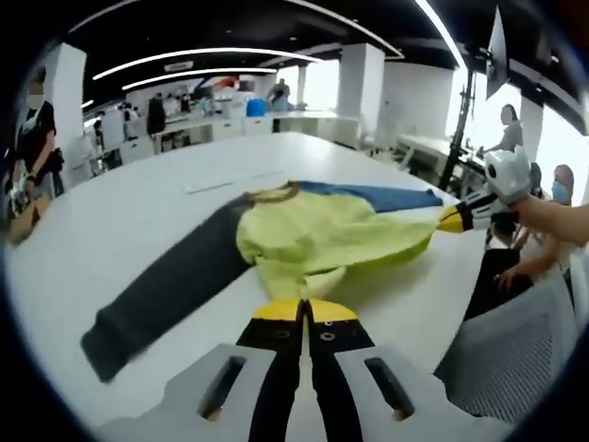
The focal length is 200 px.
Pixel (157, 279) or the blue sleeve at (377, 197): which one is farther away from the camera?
That's the blue sleeve at (377, 197).
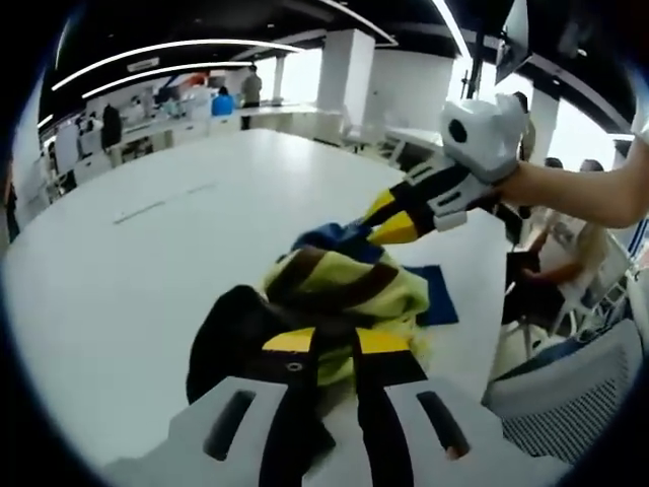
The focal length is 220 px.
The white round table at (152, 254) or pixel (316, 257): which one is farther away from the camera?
That's the white round table at (152, 254).
